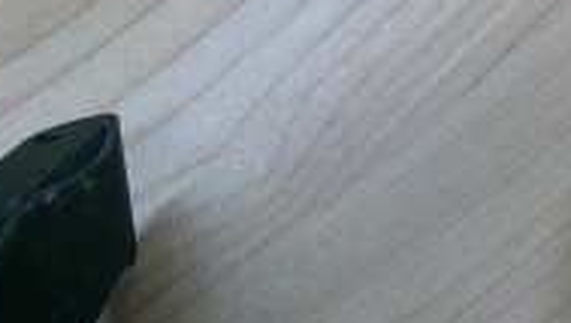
In three-dimensional space, how far apart are the spot at pixel 327,19 and the spot at pixel 484,34? roughly 1.1 in
Tell which is farther away: the spot at pixel 49,143 or the spot at pixel 484,34. the spot at pixel 484,34
distance from camera to the spot at pixel 448,134? roughly 4.2 in
How far from the camera would you say the spot at pixel 291,233 is? roughly 4.1 in
